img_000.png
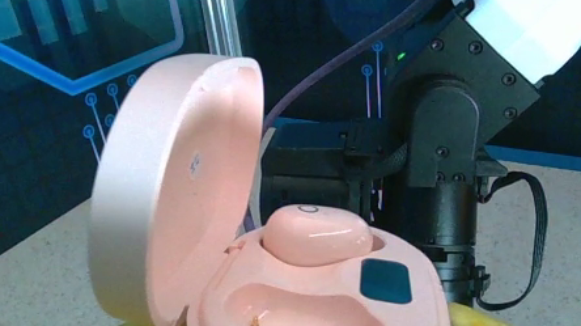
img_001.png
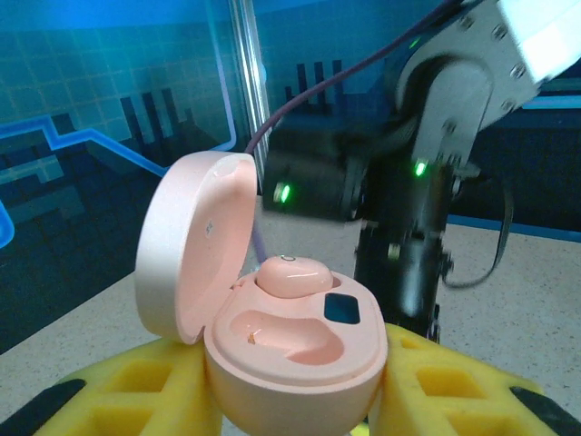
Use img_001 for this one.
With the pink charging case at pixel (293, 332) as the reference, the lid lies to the left in the picture.
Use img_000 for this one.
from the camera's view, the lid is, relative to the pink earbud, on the left.
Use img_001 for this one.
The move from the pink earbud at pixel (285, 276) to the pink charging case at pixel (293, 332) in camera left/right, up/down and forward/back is 0.2 centimetres to the right, 1.0 centimetres down and 1.4 centimetres back.
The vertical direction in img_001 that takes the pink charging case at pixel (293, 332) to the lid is up.
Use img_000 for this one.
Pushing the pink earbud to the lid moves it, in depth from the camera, closer
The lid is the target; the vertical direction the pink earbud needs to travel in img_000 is up.
